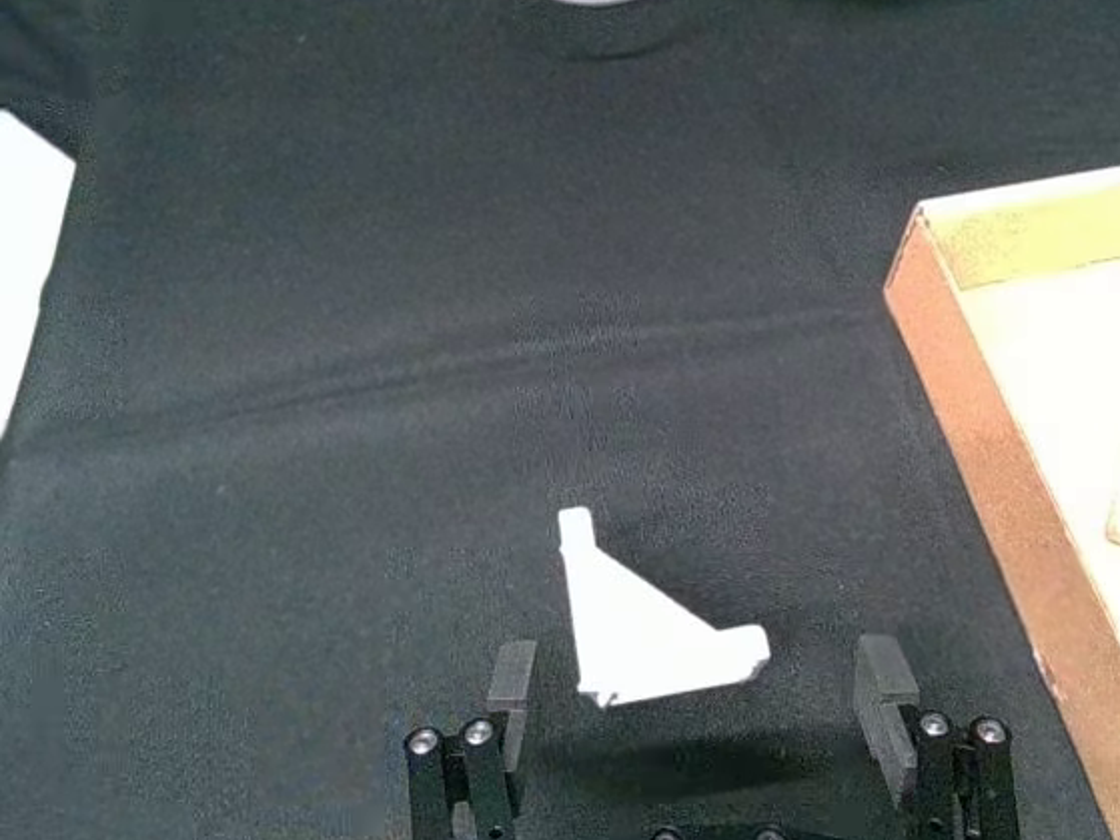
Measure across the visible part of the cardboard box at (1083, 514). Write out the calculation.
Physical span: about 15.2 cm
Opposite edges: (1083, 175), (1083, 760)
Apparent span = 760 - 175 = 585 px
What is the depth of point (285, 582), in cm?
20.6
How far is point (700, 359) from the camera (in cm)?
23.6
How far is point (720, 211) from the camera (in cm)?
26.3
